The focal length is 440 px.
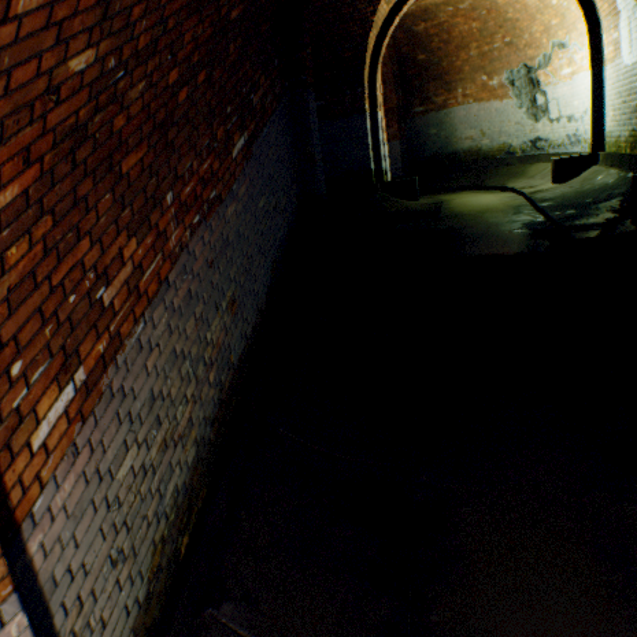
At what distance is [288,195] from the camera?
5.15 metres

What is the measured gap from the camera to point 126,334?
264 cm

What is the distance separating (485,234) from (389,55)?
8625 mm

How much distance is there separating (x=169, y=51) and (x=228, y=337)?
2214 millimetres

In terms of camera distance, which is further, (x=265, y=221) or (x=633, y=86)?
(x=633, y=86)

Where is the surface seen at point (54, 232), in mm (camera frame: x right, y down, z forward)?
(-1280, -423, 2033)

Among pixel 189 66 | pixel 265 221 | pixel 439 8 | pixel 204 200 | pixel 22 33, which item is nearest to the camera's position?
pixel 22 33

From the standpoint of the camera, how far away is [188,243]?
3226 mm

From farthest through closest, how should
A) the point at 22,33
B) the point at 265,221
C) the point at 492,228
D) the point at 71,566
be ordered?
the point at 492,228
the point at 265,221
the point at 71,566
the point at 22,33

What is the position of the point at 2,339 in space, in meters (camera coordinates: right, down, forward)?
(-1.38, 0.08, 1.86)

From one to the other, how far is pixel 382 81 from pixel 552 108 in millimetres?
4795

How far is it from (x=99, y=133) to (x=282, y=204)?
2936 mm

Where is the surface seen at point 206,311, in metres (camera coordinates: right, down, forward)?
(-0.91, -0.07, 3.48)

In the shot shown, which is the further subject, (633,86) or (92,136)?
(633,86)

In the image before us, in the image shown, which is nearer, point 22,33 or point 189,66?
point 22,33

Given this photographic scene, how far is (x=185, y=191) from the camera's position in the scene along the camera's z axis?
3160 mm

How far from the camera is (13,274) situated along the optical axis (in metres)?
1.85

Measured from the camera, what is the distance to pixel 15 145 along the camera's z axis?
164 centimetres

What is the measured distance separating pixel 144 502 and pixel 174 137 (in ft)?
7.97

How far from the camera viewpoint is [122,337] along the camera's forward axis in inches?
103

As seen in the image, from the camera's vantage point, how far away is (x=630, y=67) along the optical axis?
6.90m

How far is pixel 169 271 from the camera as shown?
3.02 m

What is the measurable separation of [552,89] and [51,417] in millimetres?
12424
